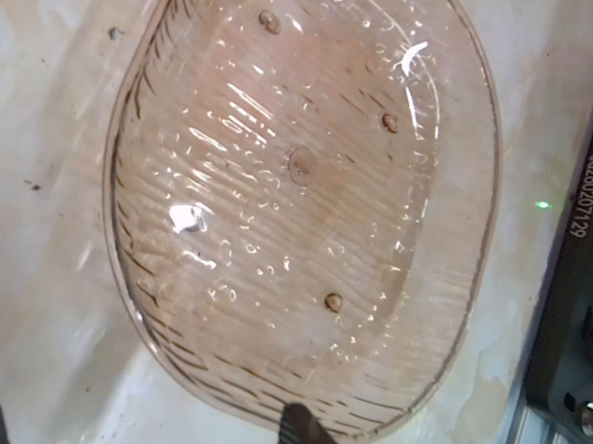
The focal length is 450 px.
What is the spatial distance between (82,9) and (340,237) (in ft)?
0.37

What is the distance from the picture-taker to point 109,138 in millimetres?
114

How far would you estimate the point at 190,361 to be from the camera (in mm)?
136

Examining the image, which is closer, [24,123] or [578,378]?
[24,123]

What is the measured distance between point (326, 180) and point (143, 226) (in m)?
0.07

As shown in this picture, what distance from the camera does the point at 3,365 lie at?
10.0 centimetres

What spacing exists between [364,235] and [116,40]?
110 millimetres

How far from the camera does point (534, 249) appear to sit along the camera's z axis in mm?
258

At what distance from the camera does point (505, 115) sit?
240 millimetres

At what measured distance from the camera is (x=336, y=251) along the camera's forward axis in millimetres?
173

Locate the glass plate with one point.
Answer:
(300, 161)

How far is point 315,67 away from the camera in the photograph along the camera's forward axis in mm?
162

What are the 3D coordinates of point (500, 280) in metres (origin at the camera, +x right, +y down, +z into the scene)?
(0.082, 0.021, 0.241)

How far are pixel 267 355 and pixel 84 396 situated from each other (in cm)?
6.0

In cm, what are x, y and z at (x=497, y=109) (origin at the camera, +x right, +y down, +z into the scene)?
(8.2, -4.8, 23.4)

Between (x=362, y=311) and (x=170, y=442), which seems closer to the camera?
(x=170, y=442)

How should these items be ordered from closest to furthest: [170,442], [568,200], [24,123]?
[24,123], [170,442], [568,200]

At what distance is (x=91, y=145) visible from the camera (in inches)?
4.35
